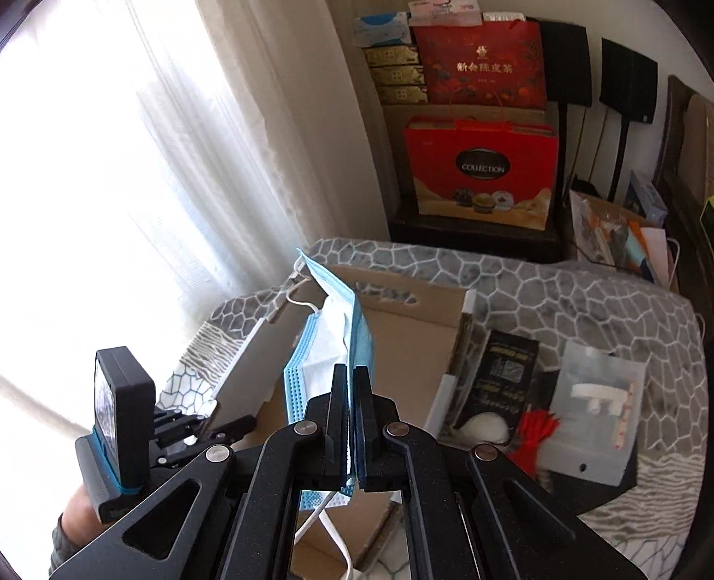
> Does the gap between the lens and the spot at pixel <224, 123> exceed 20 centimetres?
yes
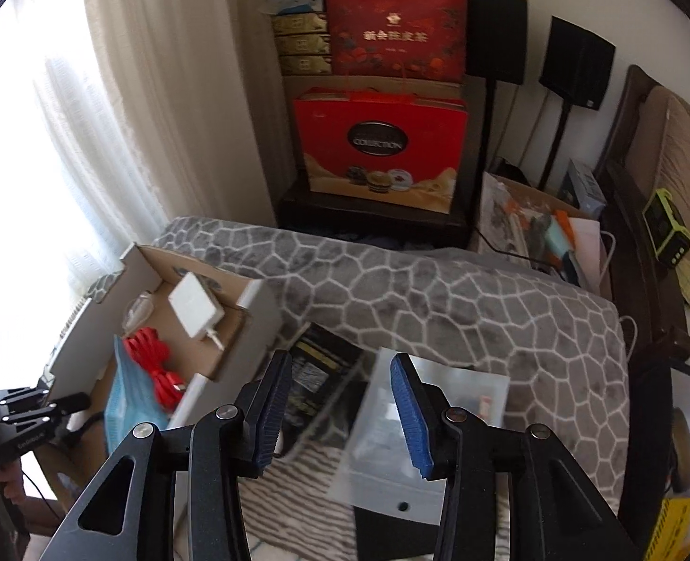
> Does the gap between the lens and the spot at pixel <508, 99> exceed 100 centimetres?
no
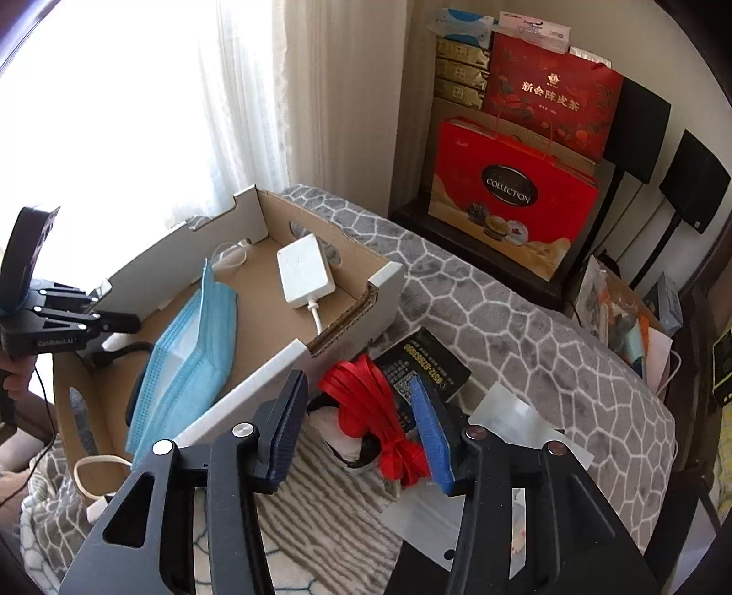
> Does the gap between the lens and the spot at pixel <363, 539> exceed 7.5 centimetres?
yes
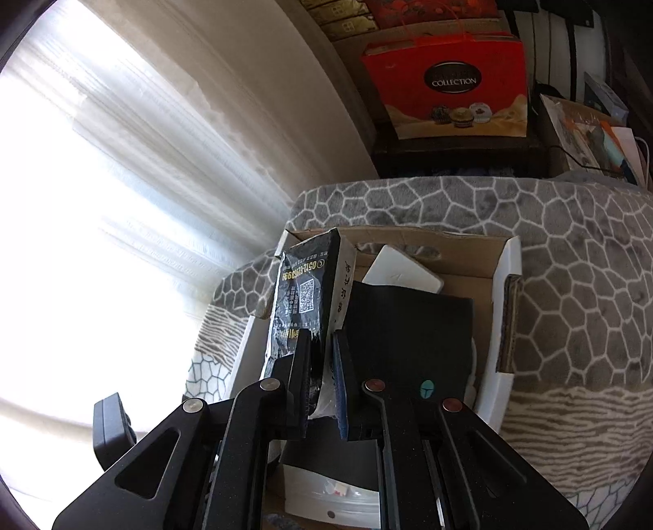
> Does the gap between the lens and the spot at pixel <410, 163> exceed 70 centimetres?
no
